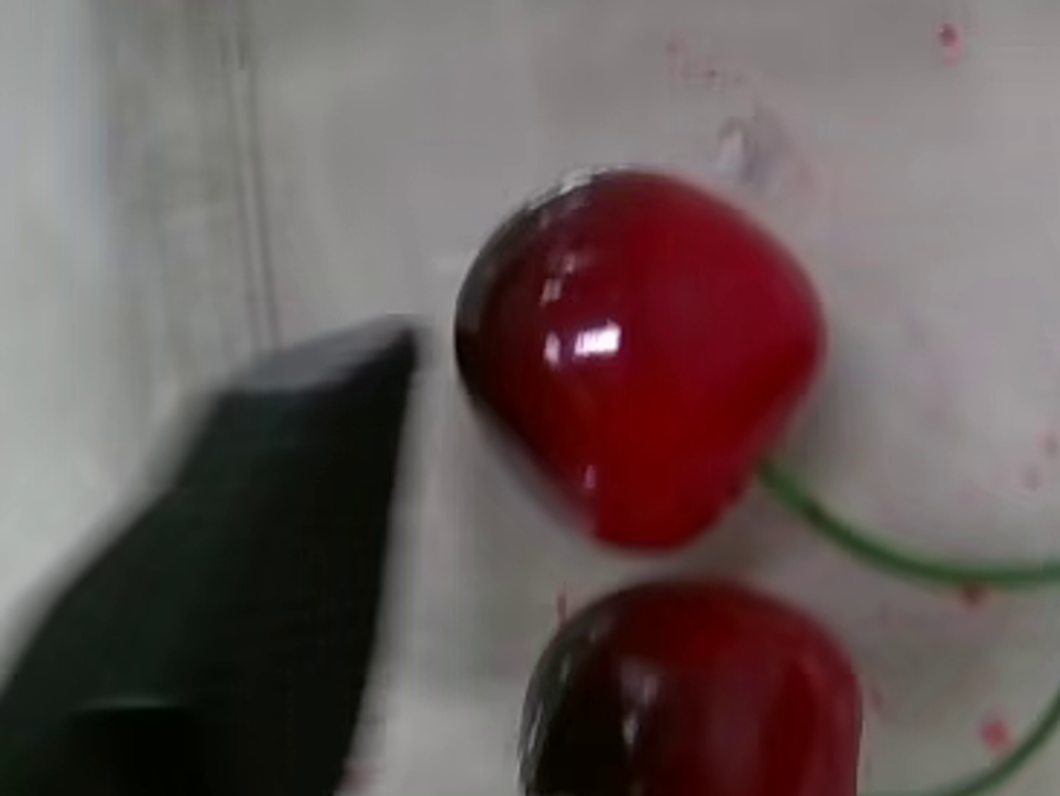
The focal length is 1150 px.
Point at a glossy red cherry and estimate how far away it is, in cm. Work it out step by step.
Position in the image: (695, 707)
Endpoints: (525, 745), (855, 770)
Size in the image = sqrt((855 - 525)^2 + (770 - 745)^2) = 331 px
True size: about 2.8 cm
Distance = focal length * true size / size in the image = 1150 * 2.8 / 331 = 9.7 cm
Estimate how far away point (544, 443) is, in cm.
9.1
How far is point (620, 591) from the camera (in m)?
0.104
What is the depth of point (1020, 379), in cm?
10.9
